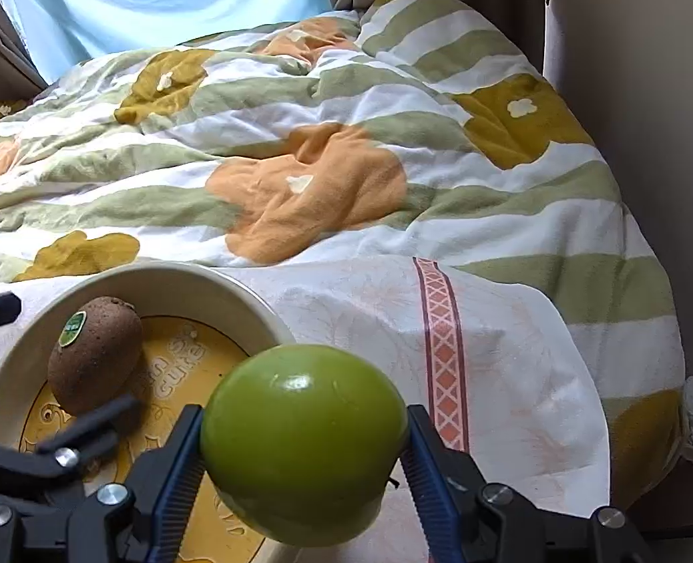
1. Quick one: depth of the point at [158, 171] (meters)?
Around 0.575 m
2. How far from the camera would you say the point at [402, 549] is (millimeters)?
Around 139 mm
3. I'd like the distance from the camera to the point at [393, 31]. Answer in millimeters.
Around 763 mm
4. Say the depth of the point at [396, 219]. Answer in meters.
Around 0.488 m
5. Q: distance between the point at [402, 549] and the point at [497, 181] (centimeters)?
Around 46.5 cm
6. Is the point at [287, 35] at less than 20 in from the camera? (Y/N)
N
